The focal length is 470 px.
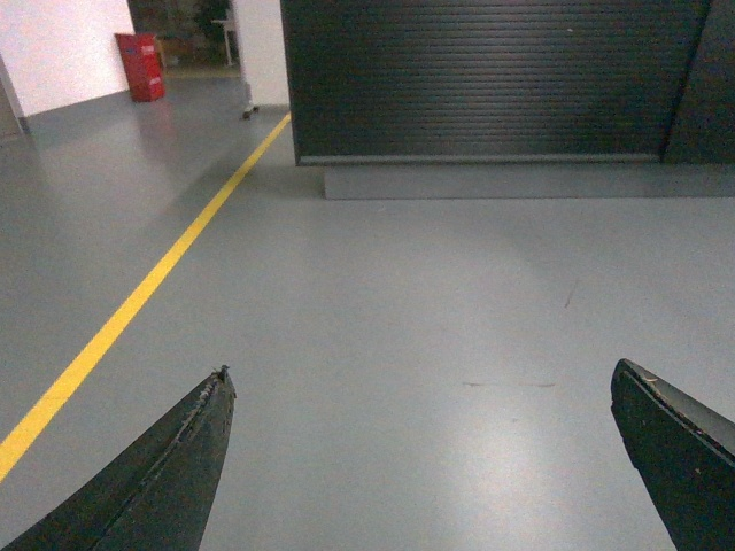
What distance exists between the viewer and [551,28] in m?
1.430

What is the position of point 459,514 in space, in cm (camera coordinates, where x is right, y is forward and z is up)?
(12.1, 68.7, -34.4)

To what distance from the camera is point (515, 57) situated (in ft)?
4.839

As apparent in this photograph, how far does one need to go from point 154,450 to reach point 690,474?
89 millimetres

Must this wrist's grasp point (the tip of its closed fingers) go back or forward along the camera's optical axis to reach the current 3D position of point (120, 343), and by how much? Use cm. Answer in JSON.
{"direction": "forward", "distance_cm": 97.1}

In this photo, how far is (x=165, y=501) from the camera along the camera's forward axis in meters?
0.074

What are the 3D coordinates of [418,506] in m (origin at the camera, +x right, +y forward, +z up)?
(0.060, 0.697, -0.337)

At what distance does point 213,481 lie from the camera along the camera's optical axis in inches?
3.54

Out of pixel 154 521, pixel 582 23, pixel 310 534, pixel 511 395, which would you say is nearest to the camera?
pixel 154 521

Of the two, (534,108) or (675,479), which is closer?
(675,479)

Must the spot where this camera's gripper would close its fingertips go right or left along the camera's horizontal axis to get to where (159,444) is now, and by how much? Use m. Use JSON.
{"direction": "left", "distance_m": 0.045}

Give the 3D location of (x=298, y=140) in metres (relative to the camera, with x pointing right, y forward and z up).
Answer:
(-0.281, 1.607, 0.505)

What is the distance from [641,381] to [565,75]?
5.489ft

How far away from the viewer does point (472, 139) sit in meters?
1.596

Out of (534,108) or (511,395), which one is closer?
(511,395)

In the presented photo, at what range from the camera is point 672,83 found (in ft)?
4.955

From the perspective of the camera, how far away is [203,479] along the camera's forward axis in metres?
0.086

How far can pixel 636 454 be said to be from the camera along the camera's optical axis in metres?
0.091

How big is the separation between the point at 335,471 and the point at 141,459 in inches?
28.90

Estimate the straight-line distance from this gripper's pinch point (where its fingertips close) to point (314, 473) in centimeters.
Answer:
71.8

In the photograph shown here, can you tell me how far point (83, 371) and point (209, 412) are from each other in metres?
1.086

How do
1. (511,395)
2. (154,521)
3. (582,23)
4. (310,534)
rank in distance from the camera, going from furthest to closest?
1. (582,23)
2. (511,395)
3. (310,534)
4. (154,521)

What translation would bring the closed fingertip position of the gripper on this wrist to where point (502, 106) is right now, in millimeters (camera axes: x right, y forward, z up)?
(405, 1445, 625)

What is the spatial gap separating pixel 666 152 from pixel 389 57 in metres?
1.015

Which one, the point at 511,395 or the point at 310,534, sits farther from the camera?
the point at 511,395

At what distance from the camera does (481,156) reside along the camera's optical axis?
5.332ft

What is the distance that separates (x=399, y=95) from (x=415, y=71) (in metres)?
0.089
